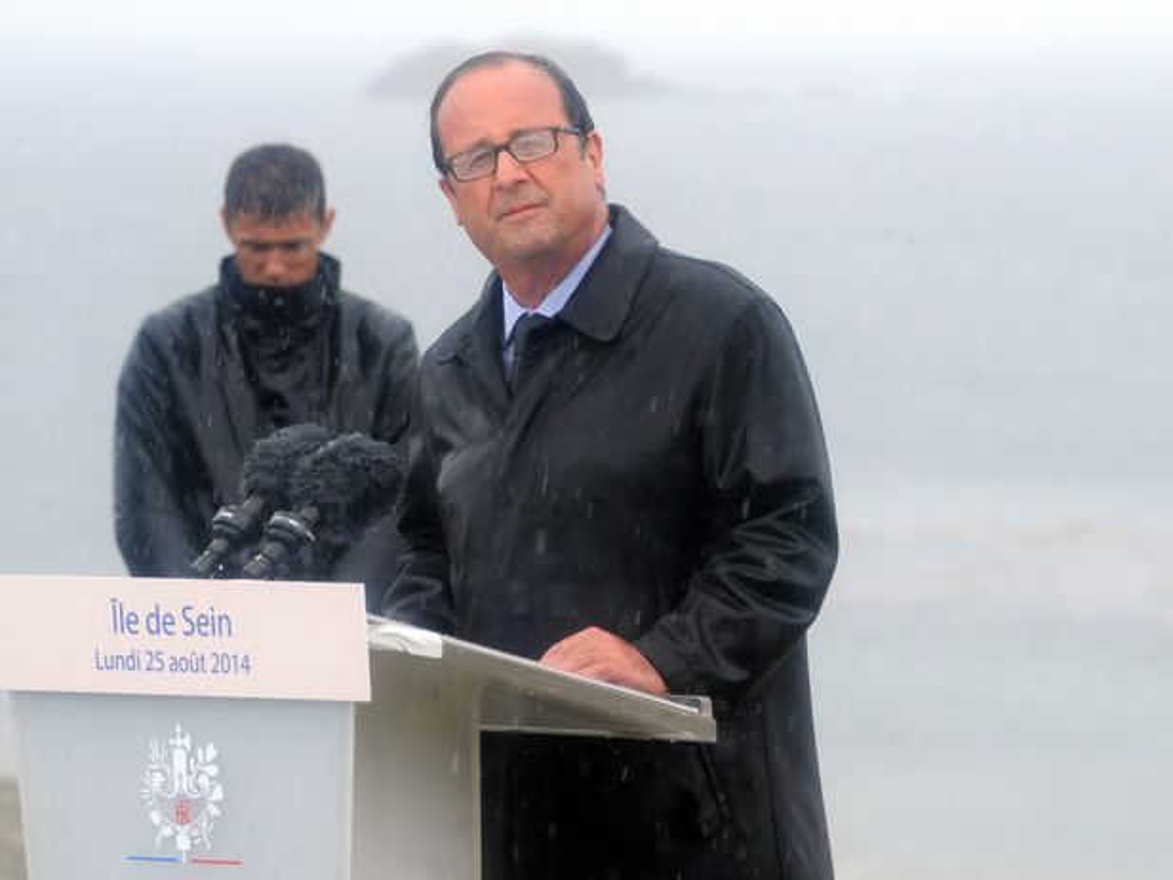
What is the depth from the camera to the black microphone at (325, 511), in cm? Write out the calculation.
Edge pixels: (244, 479), (404, 479)
Real span parallel to the image plane ≈ 17.7 cm
Apparent span = 404 - 244 = 160 px
Focal length ≈ 5050 px
Distance from the camera = focal length * real span / apparent span = 5050 * 17.7 / 160 = 558.7 cm
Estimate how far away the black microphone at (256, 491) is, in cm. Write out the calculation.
Edge pixels: (321, 426), (253, 575)
Real span parallel to the image plane ≈ 17.9 cm
Apparent span = sqrt((321 - 253)^2 + (575 - 426)^2) = 164 px
Distance from the camera = focal length * real span / apparent span = 5050 * 17.9 / 164 = 551.2 cm
